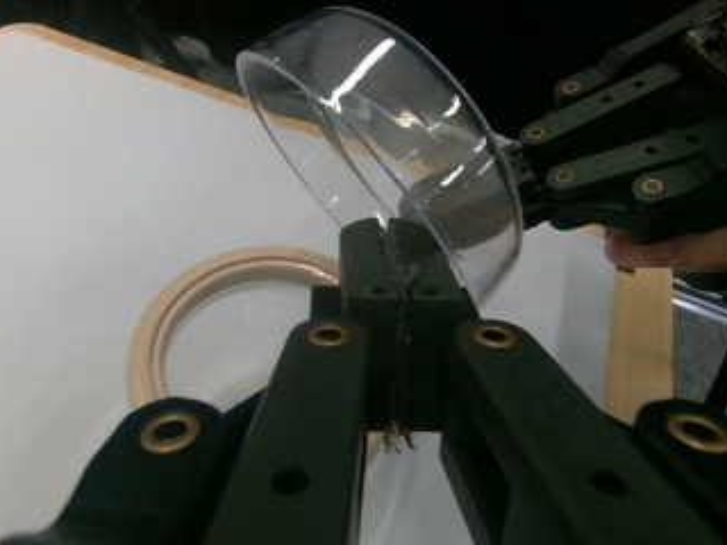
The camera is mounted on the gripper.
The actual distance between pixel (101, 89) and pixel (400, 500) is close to 35.4cm.
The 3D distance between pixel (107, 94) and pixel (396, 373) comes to 37.2cm.
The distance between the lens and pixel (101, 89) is 36.5cm.
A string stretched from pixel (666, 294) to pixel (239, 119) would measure 31.9cm.
